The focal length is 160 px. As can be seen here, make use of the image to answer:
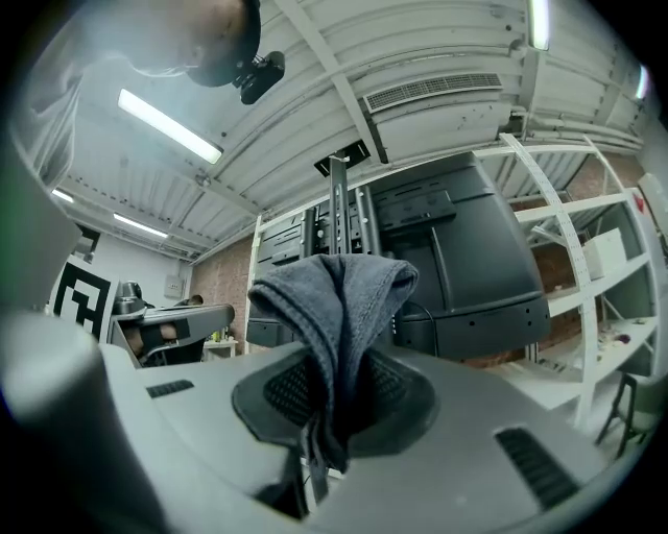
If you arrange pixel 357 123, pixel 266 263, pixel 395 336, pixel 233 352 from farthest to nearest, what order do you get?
pixel 233 352 > pixel 357 123 > pixel 266 263 > pixel 395 336

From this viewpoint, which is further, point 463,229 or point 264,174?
point 264,174

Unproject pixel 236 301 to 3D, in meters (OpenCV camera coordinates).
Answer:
(-1.711, 0.646, 2.357)

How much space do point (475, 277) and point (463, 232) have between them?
0.136m

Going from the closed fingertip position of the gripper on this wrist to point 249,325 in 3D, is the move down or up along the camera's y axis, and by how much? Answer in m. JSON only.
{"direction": "down", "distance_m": 0.250}

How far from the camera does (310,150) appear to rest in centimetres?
162.3

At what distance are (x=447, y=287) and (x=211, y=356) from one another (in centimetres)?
380.5

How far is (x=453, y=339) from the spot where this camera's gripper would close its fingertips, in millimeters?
360

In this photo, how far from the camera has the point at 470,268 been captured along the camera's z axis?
34.2 cm

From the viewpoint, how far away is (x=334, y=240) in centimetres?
49.0

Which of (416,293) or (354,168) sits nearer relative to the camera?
(416,293)

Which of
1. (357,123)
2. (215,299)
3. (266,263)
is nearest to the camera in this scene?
(266,263)

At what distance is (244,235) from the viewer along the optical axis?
271.9 centimetres

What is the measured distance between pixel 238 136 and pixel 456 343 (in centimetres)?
235.7

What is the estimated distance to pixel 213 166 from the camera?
1600mm

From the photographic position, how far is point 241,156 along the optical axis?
1.574m

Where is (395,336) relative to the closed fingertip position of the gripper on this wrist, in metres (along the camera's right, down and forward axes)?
(0.156, 0.135, 0.267)

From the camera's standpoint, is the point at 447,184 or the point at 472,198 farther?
the point at 447,184

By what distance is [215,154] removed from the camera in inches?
43.12

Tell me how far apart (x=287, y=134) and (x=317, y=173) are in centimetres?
66.6

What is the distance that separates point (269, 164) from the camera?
5.767 feet

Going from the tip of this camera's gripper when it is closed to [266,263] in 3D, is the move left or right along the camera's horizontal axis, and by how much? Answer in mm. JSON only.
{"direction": "left", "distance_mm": 378}

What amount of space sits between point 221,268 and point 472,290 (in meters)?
3.900

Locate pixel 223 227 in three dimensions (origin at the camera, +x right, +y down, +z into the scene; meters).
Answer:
(-2.558, -0.812, 3.048)

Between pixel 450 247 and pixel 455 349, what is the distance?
0.879 feet

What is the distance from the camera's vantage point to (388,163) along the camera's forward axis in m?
1.490

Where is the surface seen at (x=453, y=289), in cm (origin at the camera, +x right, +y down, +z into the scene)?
(30.0, 6.6, 35.0)
